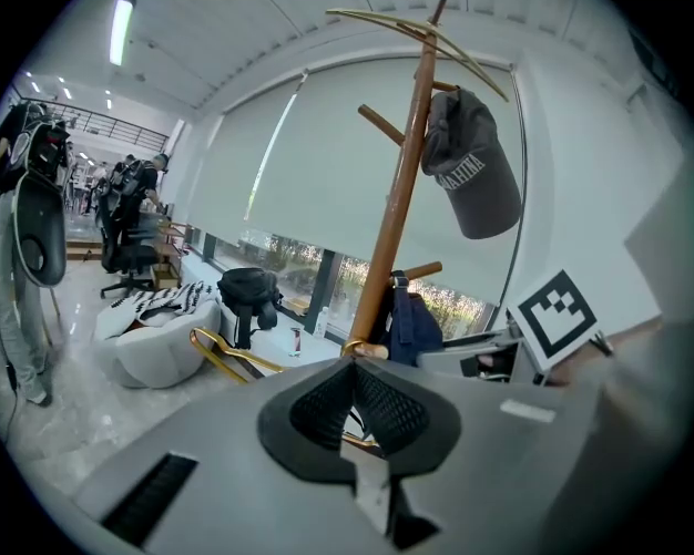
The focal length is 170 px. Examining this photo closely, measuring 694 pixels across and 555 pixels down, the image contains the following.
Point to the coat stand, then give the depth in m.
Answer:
[396,230], 0.220 m

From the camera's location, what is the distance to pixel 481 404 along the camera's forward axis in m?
0.042

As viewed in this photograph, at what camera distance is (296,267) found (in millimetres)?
1381

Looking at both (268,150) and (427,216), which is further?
(268,150)

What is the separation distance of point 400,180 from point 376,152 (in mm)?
805

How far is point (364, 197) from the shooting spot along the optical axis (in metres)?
0.822

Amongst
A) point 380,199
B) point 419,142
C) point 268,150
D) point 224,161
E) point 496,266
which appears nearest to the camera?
point 419,142

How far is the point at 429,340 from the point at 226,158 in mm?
2388

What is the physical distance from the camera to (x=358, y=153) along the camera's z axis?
825 millimetres

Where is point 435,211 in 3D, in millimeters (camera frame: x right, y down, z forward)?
(409, -308, 693)

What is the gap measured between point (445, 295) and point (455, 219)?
1.336 ft

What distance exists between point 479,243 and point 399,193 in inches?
26.08

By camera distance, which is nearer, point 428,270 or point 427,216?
point 428,270

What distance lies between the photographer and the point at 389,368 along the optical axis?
9.0cm

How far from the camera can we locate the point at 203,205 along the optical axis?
158.5 cm

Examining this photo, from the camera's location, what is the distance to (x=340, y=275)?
42.24 inches

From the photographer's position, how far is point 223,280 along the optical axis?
0.842 meters

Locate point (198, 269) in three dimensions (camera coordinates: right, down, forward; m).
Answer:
(-1.557, -0.075, 1.427)

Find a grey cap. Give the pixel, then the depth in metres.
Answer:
[473, 168], 0.173 metres
